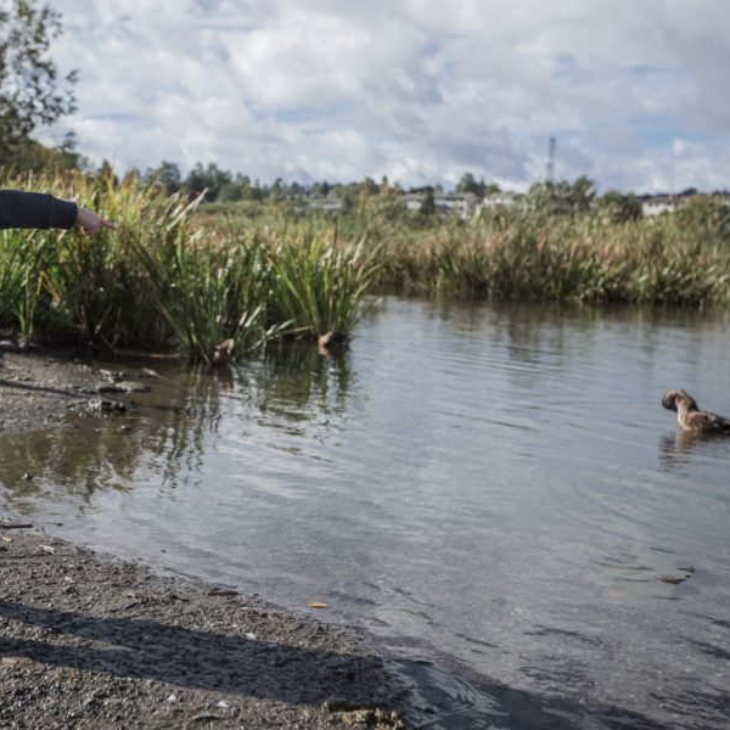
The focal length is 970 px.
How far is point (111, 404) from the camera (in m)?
6.797
